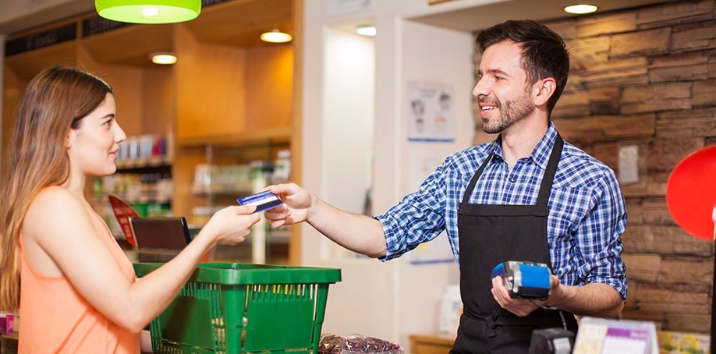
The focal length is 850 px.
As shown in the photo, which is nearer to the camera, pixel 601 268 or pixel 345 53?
pixel 601 268

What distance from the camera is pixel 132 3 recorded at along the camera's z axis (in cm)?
342

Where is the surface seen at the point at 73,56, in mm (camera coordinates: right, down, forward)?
(-2589, -1098, 7773)

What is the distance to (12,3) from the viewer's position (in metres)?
8.06

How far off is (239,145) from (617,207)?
440 cm

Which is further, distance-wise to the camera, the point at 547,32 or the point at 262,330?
the point at 547,32

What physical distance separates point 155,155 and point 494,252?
17.3ft

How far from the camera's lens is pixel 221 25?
21.0 feet

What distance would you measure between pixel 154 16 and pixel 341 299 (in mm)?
2271

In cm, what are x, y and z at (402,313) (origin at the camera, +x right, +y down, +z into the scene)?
(26, 79, 493)

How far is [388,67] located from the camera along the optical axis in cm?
497

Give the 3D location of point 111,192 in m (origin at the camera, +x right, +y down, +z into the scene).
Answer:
(-2.29, 0.15, 7.96)

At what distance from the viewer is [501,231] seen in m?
2.54

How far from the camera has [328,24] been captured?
5.37 m

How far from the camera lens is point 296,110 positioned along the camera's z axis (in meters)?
5.52

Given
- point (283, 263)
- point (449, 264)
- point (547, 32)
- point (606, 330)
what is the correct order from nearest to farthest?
point (606, 330) → point (547, 32) → point (449, 264) → point (283, 263)

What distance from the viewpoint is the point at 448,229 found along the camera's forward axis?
2781 millimetres

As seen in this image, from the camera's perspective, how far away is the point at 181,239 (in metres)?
2.98

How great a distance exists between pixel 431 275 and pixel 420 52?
1.32 metres

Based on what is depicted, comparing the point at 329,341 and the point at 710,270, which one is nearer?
the point at 329,341

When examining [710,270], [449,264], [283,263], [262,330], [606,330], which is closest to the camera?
[606,330]

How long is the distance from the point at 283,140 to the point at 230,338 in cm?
398

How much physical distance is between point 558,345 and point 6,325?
7.11 ft
